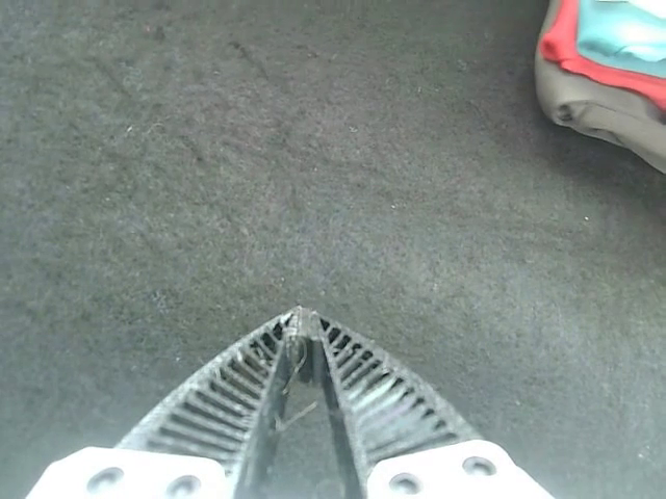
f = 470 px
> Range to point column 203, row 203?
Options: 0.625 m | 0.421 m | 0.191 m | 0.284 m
0.191 m
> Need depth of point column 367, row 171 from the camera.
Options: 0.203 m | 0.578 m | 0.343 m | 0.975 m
0.203 m
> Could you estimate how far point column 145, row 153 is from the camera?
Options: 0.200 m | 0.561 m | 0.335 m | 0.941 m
0.200 m
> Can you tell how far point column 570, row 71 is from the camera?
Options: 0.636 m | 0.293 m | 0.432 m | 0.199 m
0.199 m
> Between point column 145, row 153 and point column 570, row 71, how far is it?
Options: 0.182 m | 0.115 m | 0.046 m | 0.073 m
0.182 m
